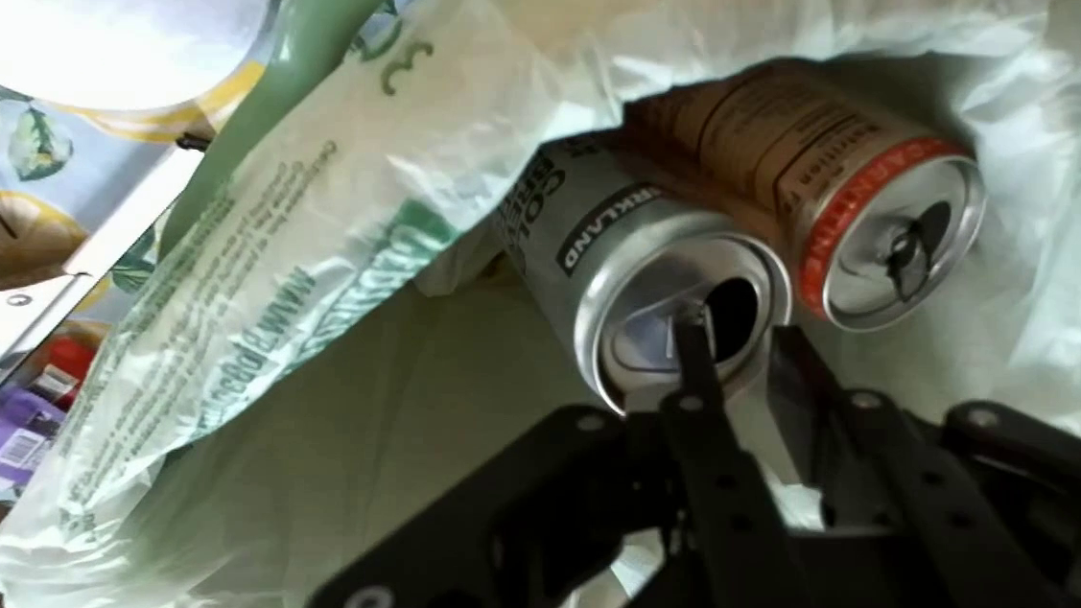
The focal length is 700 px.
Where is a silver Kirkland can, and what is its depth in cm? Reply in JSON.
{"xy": [634, 260], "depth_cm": 16.0}
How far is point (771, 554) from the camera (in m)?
0.082
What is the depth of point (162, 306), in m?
0.149
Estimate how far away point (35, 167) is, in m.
0.327
